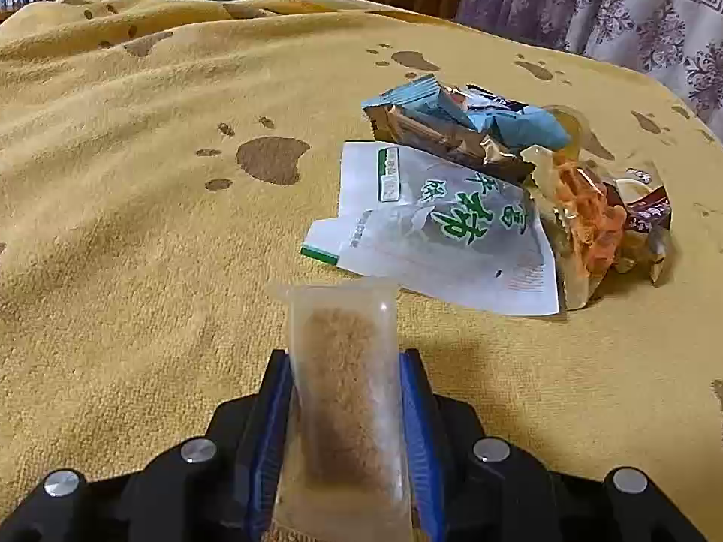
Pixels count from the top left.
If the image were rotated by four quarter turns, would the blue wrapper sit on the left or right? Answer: right
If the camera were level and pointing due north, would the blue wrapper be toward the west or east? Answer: east
